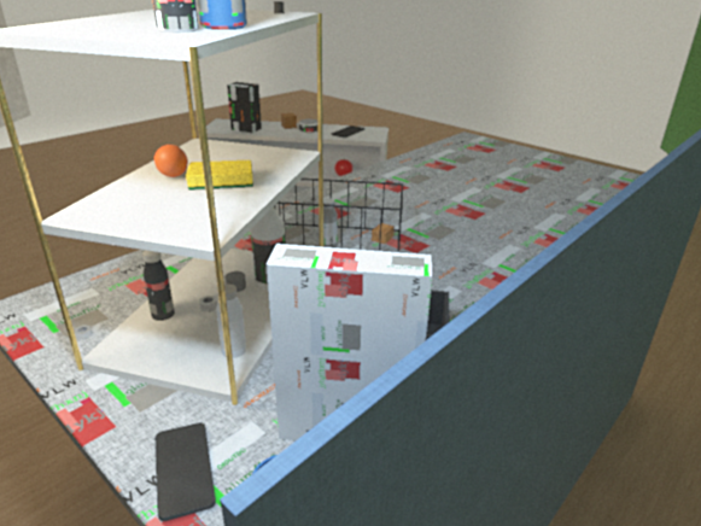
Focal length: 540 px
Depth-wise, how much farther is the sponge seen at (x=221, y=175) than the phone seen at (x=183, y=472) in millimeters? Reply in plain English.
With the phone seen at (x=183, y=472) set to zero depth, the sponge seen at (x=221, y=175) sits at 164 millimetres.
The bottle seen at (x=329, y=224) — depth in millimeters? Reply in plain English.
The distance from the camera to the bottle seen at (x=329, y=224) comes out to 1276 millimetres.
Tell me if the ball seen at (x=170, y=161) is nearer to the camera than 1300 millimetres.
Yes
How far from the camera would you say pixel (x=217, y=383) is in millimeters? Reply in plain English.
From where the picture was taken, pixel (x=217, y=383) is about 881 millimetres away.
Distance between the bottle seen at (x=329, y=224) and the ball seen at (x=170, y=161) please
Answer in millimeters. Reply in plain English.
The distance from the bottle seen at (x=329, y=224) to the ball seen at (x=170, y=161) is 447 millimetres.
